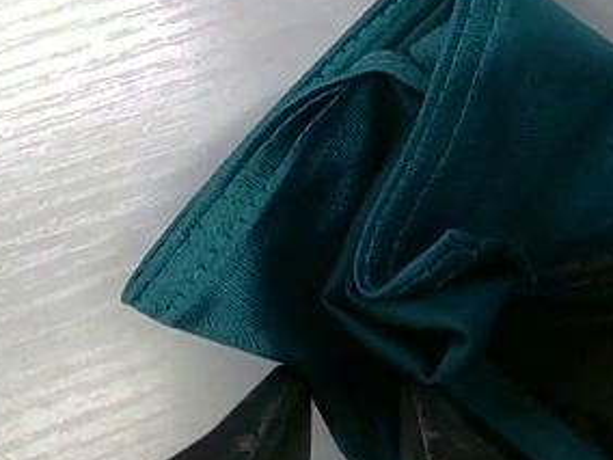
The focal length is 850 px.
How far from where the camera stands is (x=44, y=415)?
0.162 meters

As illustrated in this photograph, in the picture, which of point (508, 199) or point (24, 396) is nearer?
point (508, 199)

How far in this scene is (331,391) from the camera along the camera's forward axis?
0.147 meters

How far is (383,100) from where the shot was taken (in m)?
0.136

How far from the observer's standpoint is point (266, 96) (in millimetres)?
149

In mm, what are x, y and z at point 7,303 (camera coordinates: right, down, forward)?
(-53, 13, 157)

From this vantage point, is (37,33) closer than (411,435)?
No

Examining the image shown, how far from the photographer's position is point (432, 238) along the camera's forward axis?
13.4 centimetres

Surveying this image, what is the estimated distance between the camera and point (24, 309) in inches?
6.17

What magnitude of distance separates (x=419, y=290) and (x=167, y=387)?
0.185 feet

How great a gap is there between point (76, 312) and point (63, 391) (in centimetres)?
1.6

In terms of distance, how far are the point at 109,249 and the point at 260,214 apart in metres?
0.033

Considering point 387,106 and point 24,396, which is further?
point 24,396

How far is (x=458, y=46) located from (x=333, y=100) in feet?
0.071

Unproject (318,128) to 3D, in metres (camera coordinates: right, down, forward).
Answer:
(0.002, -0.016, 0.136)

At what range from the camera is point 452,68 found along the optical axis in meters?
0.128

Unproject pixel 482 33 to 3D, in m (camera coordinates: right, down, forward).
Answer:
(0.027, -0.030, 0.128)

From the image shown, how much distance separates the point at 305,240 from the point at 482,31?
0.142ft

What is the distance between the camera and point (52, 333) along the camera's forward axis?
6.22 inches

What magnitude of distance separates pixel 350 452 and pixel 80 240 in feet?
0.201

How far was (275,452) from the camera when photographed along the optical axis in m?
0.118
